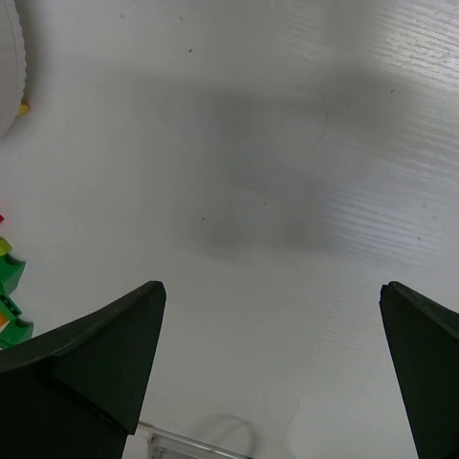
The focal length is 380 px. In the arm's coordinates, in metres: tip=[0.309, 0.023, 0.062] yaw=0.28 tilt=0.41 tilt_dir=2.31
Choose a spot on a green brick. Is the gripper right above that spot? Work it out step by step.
Green brick: at (5, 273)
Where the gripper would land: (298, 208)
Error right in the image ≈ -0.208 m
Error up in the image ≈ -0.061 m
Image right, in the arm's axes = (cos(yaw), sin(yaw)) = (cos(0.28), sin(0.28)) = (0.961, 0.276)
Image up, in the arm's axes = (-sin(yaw), cos(yaw)) = (-0.276, 0.961)
Move = error right × image right + error up × image up = -0.208 × (0.961, 0.276) + (-0.061) × (-0.276, 0.961) = (-0.183, -0.116) m
New position = tip + move = (0.309, 0.023) + (-0.183, -0.116) = (0.126, -0.093) m
Distance to move = √((-0.183)² + (-0.116)²) = 0.217 m
Lined up (within 0.02 m)? 0.217 ≥ 0.02, so no
